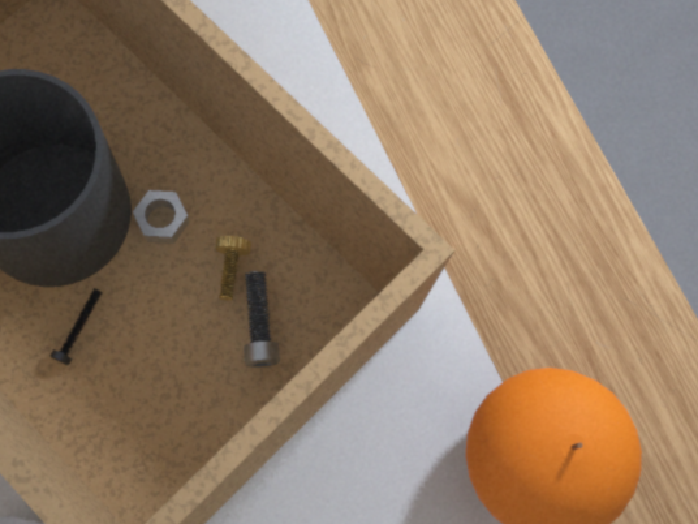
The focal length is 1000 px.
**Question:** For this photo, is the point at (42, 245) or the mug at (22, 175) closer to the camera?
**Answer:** point at (42, 245)

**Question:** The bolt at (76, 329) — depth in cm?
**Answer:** 52.6

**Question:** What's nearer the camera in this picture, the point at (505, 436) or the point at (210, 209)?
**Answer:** point at (505, 436)

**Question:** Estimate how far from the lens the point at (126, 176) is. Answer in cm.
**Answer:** 55.8

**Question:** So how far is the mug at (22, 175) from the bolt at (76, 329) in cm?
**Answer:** 9.5

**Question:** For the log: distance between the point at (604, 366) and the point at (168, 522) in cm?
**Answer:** 26.5

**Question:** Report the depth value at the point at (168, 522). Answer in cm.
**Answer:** 39.9

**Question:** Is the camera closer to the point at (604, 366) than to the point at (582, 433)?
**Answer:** nope

